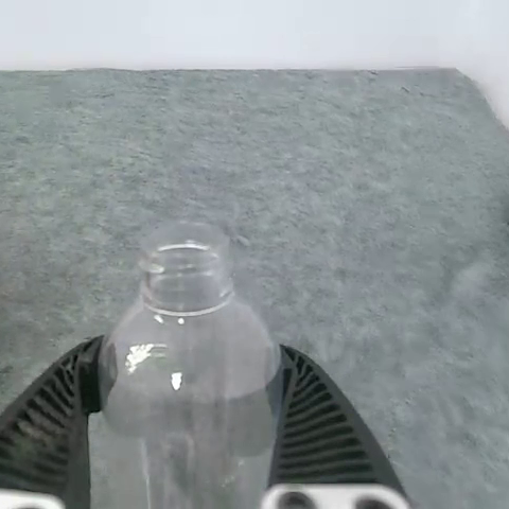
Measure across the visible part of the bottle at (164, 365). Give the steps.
Actual span ≈ 4.5 cm
Edges: (99, 365), (279, 365)
Span in pixels = 279 − 99 = 180 px
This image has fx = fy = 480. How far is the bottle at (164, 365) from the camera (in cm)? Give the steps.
Distance = focal length × actual span ÷ span in pixels = 480 × 4.5 ÷ 180 = 12.0 cm
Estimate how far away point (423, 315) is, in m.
0.337
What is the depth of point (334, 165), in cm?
42.6
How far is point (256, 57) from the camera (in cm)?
49.7
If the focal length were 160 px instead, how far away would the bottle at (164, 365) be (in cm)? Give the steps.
Distance = focal length × actual span ÷ span in pixels = 160 × 4.5 ÷ 180 = 4.0 cm
